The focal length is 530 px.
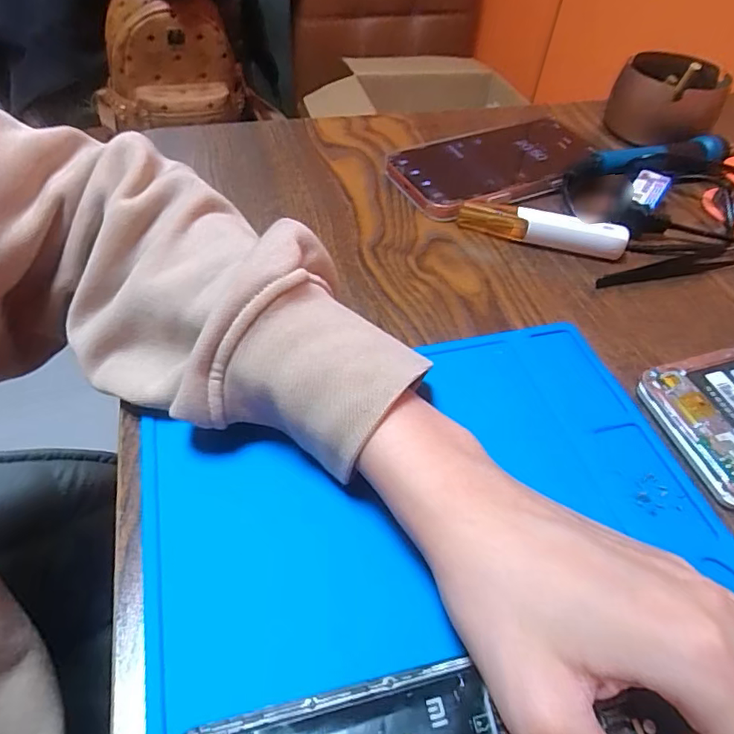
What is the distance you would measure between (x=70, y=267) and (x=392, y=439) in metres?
0.172

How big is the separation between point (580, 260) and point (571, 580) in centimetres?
24.0

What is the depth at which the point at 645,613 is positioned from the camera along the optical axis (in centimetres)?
14.3

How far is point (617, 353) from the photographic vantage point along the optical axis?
0.943ft

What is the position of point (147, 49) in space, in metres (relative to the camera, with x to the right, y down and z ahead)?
(-0.338, -0.488, 0.813)

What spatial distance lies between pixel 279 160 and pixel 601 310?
0.255m

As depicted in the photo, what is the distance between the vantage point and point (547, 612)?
0.153m

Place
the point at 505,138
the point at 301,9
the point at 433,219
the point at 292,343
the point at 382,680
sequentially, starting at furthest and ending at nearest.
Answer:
the point at 301,9
the point at 505,138
the point at 433,219
the point at 292,343
the point at 382,680

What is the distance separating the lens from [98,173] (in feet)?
0.794

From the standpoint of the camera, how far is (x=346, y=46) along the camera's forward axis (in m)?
1.144

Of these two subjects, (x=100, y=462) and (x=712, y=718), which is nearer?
(x=712, y=718)

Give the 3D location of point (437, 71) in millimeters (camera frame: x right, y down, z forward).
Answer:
(133, -559, 1002)

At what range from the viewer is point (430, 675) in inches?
6.84

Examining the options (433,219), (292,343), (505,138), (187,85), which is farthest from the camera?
(187,85)

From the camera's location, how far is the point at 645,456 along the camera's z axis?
24.3 centimetres

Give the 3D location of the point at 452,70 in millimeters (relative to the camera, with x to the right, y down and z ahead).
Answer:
(162, -564, 1005)

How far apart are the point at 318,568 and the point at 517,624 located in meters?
0.079

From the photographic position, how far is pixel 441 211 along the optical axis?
14.05 inches

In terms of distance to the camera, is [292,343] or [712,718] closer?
[712,718]

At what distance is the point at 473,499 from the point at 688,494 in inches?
4.58

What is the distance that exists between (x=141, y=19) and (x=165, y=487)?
0.841 m

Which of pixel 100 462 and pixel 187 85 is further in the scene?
pixel 187 85

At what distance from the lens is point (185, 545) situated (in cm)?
20.5
